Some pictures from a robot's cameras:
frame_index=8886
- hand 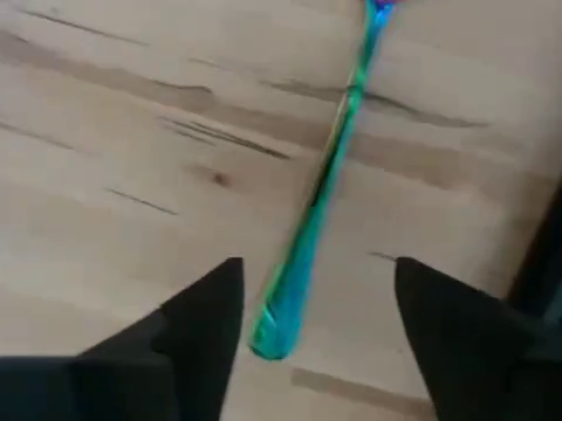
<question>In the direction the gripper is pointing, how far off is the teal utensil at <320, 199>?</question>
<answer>38 mm</answer>
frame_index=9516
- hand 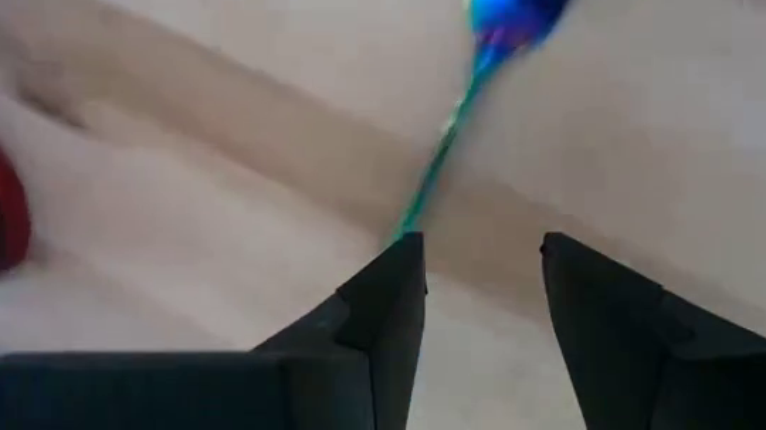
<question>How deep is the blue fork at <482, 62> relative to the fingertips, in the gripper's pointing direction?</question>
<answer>23 mm</answer>
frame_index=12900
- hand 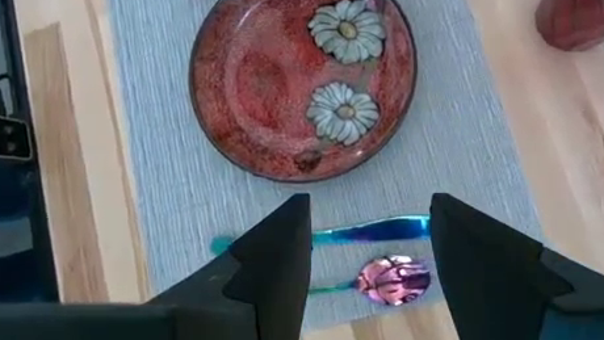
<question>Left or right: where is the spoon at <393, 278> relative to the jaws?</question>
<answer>right</answer>
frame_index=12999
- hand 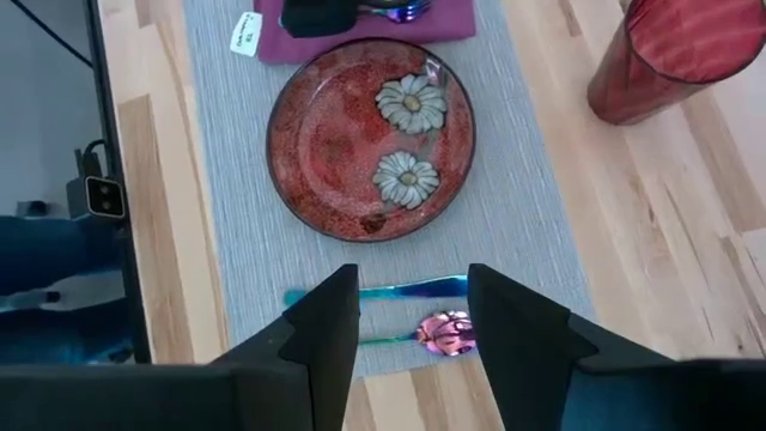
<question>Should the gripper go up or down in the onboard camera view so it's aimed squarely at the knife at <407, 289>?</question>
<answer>down</answer>
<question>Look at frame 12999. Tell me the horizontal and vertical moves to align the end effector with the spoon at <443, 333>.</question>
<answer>right: 50 mm, down: 177 mm</answer>
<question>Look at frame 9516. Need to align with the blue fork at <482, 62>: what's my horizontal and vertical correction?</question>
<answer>left: 1 mm, up: 42 mm</answer>
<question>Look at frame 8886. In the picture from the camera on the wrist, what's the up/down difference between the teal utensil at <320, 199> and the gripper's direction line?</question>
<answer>up: 10 mm</answer>
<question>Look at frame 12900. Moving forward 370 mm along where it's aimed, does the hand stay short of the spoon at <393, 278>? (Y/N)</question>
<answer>N</answer>
